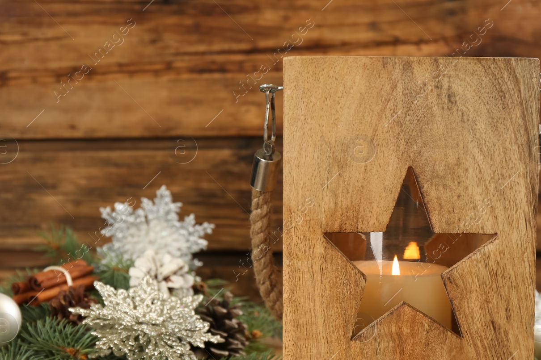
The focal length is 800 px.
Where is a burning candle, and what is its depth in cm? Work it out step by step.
Location: (403, 288)
Opposite edges: (366, 283), (447, 294)
Size in the image = sqrt((447 - 366)^2 + (294 - 283)^2) = 82 px
True size ≈ 5.1 cm
Depth = focal length * true size / size in the image = 800 * 5.1 / 82 = 49.8 cm
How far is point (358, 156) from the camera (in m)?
0.480
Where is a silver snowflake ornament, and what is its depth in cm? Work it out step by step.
Location: (146, 324)
Opposite edges: (70, 309), (223, 339)
Size in the image = sqrt((223 - 70)^2 + (339 - 309)^2) = 156 px
True size ≈ 11.1 cm
Depth = focal length * true size / size in the image = 800 * 11.1 / 156 = 56.9 cm
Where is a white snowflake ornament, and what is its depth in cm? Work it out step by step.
Location: (152, 232)
Opposite edges: (101, 232), (211, 232)
Size in the image = 211 - 101 = 110 px
True size ≈ 9.6 cm
Depth = focal length * true size / size in the image = 800 * 9.6 / 110 = 69.8 cm
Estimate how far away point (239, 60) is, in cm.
74.4
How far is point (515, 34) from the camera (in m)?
0.727
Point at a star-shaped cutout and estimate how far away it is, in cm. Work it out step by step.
Location: (407, 261)
Opposite edges: (352, 339), (414, 174)
Size in the image = sqrt((414 - 352)^2 + (339 - 174)^2) = 176 px
True size ≈ 11.0 cm
Depth = focal length * true size / size in the image = 800 * 11.0 / 176 = 50.0 cm
